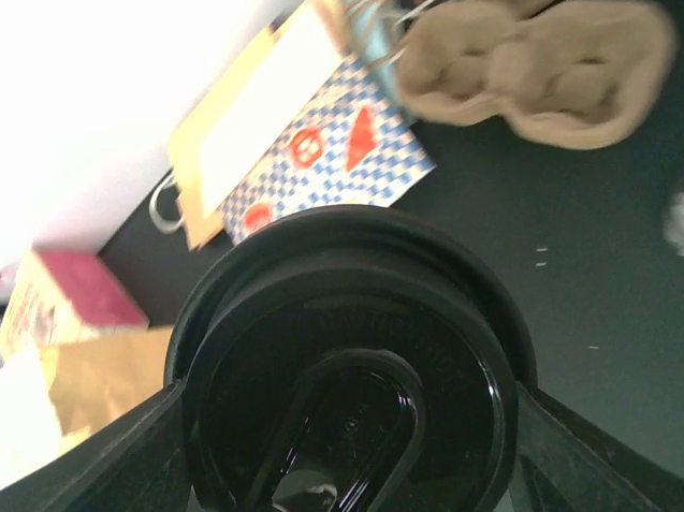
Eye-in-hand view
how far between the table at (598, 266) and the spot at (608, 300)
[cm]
Around 2.9 centimetres.

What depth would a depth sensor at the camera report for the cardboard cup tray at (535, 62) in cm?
Around 35.0 centimetres.

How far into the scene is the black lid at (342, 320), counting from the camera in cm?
The depth is 9.0 centimetres.

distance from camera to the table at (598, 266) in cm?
Roughly 36.5 centimetres from the viewpoint.

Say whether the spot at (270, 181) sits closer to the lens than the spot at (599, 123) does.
no

